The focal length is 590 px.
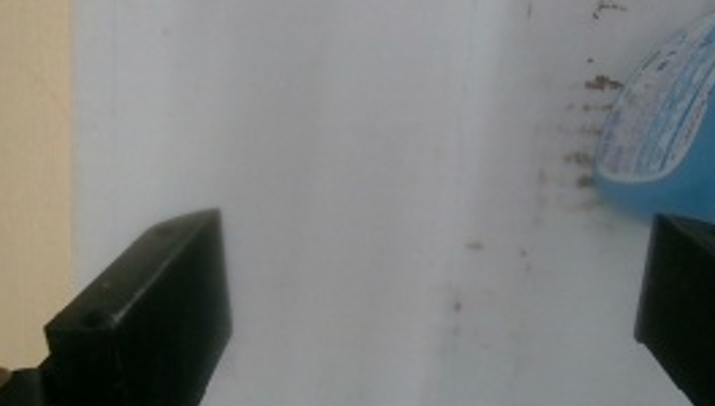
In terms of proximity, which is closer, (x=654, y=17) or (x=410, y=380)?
(x=654, y=17)

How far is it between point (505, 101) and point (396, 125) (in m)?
0.052

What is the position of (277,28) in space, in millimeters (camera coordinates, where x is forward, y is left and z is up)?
(291, 39, 85)

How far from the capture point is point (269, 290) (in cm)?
30.7

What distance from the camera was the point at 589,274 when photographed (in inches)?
10.92

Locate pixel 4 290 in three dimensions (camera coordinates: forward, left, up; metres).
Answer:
(0.362, 0.215, -0.054)

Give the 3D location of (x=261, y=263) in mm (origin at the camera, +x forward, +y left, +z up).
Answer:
(307, 50, -32)

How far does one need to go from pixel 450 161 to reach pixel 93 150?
0.616ft

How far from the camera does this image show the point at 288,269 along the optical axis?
30.4 cm

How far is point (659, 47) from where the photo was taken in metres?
0.256

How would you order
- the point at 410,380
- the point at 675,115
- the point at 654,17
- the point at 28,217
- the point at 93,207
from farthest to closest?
the point at 28,217
the point at 93,207
the point at 410,380
the point at 654,17
the point at 675,115

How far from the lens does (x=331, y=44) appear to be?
287mm

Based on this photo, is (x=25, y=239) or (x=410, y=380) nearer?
(x=410, y=380)

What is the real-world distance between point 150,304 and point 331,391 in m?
0.243

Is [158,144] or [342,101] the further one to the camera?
[158,144]

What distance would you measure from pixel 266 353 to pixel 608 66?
22.0 centimetres

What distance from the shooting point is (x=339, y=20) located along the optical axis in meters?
0.286

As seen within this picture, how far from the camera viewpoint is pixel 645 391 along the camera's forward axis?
0.278 metres

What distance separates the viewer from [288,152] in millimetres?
297

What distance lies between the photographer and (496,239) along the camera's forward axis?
0.283m

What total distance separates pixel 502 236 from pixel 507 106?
0.062 meters

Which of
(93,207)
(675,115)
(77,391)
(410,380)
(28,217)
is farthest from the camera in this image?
(28,217)

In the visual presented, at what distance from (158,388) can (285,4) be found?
241mm
